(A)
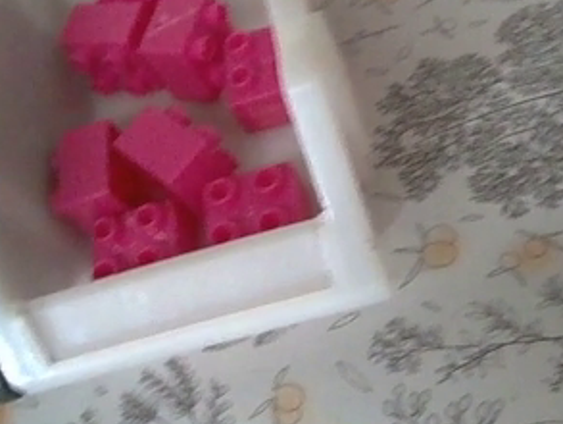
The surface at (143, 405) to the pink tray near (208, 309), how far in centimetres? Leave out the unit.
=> 5.8
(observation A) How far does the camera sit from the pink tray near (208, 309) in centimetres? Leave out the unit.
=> 21.7
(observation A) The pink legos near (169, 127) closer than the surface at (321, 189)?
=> Nope.
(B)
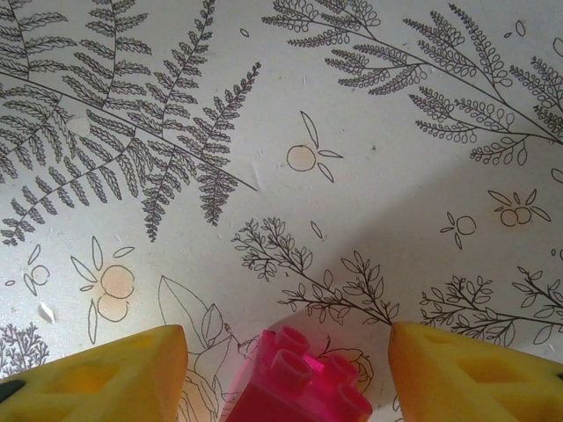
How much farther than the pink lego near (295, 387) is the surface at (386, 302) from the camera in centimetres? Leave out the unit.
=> 2.8
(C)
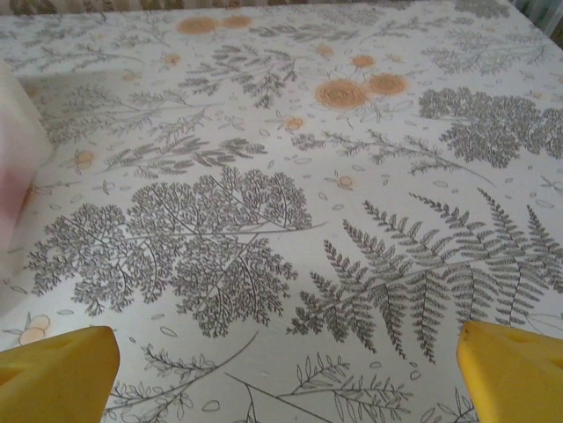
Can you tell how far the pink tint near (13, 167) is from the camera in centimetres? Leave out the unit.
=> 19.9
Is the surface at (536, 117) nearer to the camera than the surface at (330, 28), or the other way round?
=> surface at (536, 117)
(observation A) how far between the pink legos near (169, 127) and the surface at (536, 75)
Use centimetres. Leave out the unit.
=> 12.8
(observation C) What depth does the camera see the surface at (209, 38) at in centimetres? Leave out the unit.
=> 33.1
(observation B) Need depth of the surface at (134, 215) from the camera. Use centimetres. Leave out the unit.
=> 10.3
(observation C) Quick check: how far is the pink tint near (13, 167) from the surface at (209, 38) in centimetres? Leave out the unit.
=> 21.3
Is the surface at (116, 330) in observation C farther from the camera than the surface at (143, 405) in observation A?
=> Nope.
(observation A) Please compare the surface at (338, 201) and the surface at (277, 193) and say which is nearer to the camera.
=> surface at (338, 201)
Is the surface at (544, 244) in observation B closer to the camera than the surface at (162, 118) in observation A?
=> Yep.
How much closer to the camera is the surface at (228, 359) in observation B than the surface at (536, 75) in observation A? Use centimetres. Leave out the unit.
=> 15.3
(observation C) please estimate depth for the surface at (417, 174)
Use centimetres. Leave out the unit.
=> 21.9
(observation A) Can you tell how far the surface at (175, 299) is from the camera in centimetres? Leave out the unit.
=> 21.7
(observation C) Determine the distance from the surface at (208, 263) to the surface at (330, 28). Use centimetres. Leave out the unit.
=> 28.0
